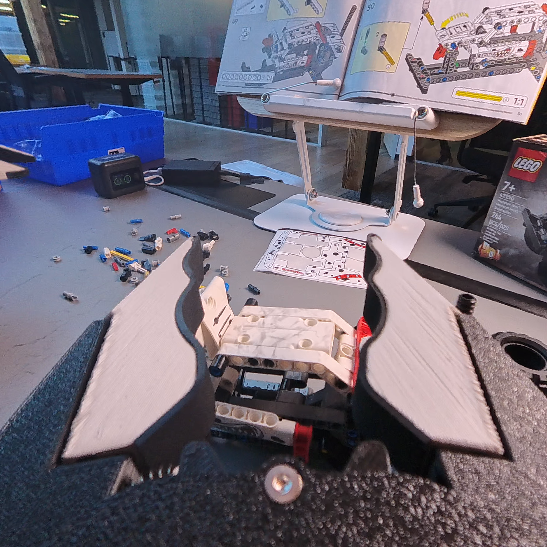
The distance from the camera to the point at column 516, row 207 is 0.348m.
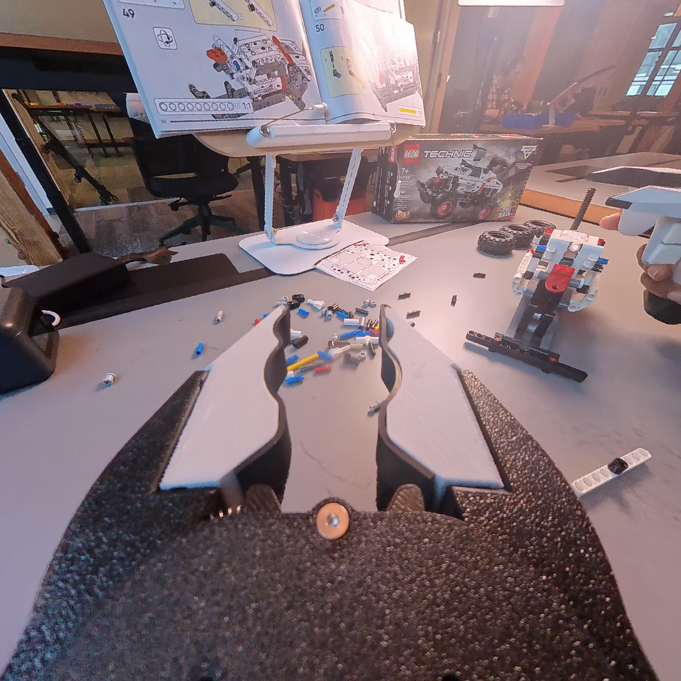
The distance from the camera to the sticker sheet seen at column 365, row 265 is 0.423m.
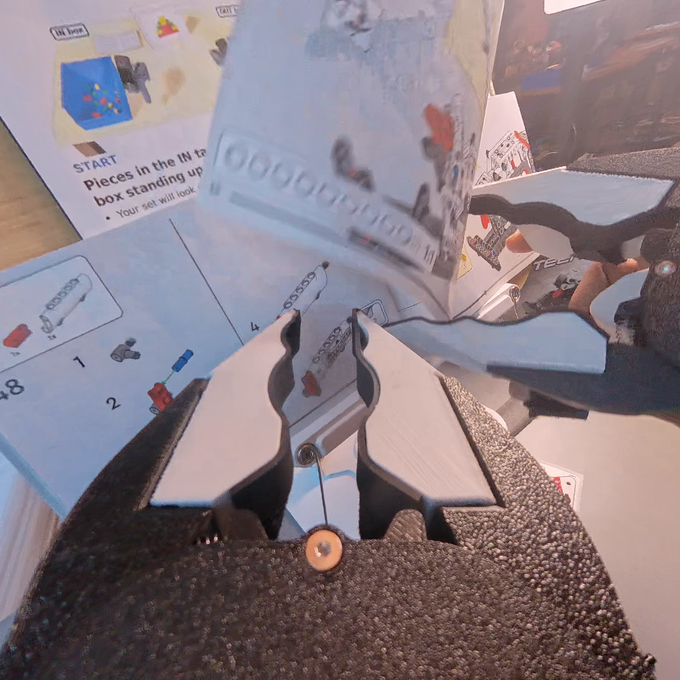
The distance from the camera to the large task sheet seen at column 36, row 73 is 0.124m.
